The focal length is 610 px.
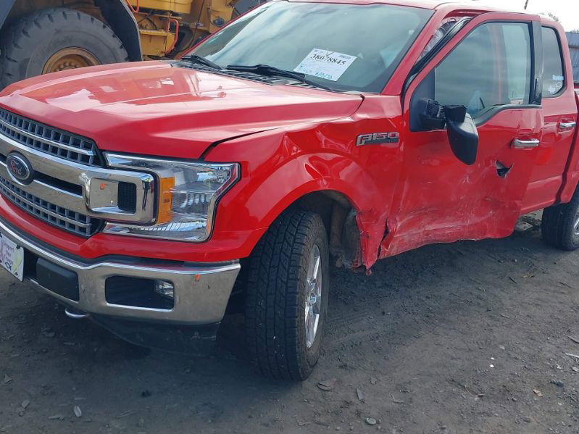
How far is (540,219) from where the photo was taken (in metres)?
6.12

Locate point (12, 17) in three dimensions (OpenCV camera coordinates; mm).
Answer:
(-2868, -2074, 6286)

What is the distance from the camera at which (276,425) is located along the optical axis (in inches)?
109

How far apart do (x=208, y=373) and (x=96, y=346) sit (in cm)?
60

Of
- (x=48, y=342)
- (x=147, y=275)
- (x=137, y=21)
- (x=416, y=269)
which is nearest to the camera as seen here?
(x=147, y=275)

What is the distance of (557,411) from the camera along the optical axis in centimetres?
315

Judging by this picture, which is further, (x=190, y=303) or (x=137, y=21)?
(x=137, y=21)

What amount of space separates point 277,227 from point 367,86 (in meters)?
1.00

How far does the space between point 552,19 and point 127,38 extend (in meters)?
4.60

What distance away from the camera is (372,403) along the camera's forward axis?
3000 mm

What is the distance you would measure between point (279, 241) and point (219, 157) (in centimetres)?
53

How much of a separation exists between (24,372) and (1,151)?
106 centimetres

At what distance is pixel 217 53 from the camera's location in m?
3.90

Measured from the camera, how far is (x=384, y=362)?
338 centimetres

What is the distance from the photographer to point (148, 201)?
2390mm

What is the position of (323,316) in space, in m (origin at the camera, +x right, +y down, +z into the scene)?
(0.18, 0.52, 3.20)

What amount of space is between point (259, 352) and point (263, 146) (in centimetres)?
96

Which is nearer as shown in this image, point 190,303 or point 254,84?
point 190,303

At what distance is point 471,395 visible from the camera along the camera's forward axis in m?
3.18

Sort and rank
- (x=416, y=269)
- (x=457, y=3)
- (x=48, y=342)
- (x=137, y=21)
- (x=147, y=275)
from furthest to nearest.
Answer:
(x=137, y=21), (x=416, y=269), (x=457, y=3), (x=48, y=342), (x=147, y=275)

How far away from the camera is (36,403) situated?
8.89ft

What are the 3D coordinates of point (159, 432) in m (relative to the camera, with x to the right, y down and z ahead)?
(-0.55, 0.91, 2.63)
